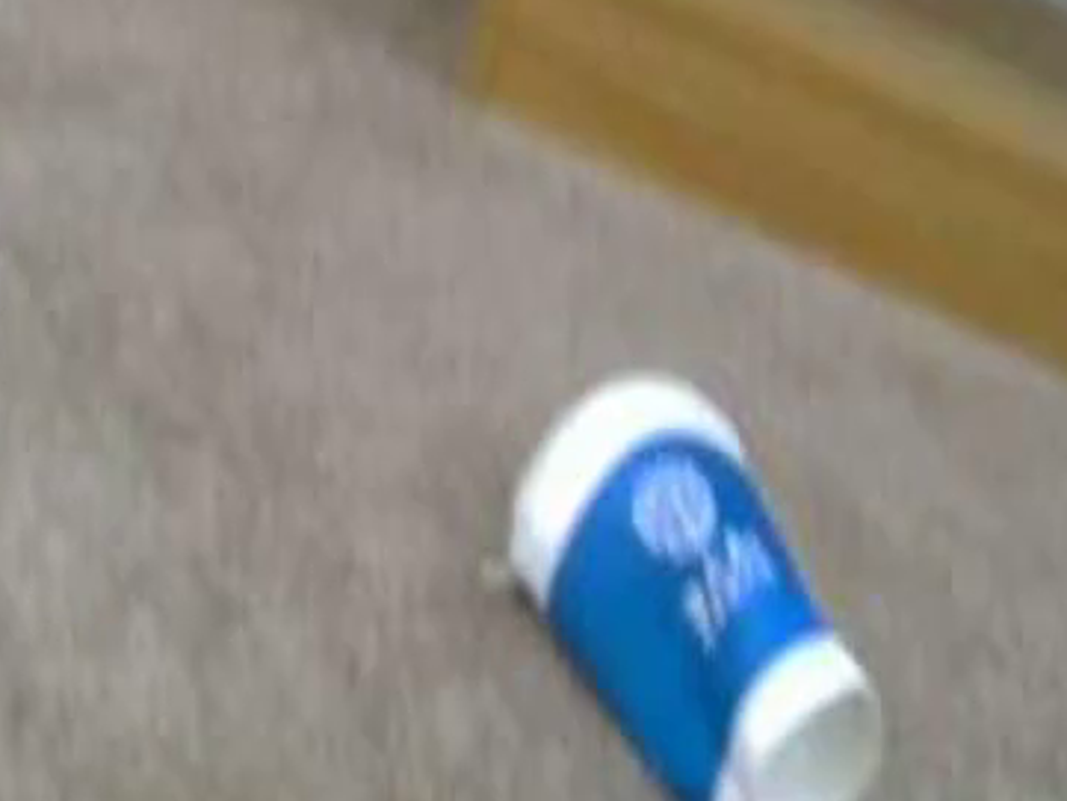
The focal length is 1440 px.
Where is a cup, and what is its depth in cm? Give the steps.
Pixel: (657, 568)
Edge pixels: (598, 691), (793, 562)
Size in pixels = √((793 − 598)² + (691 − 562)²) = 234 px
Actual size ≈ 7.4 cm
Depth = focal length × actual size ÷ size in pixels = 1440 × 7.4 ÷ 234 = 45.5 cm
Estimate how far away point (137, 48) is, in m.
0.764
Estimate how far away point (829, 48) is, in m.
0.844
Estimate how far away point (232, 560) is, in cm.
49.1
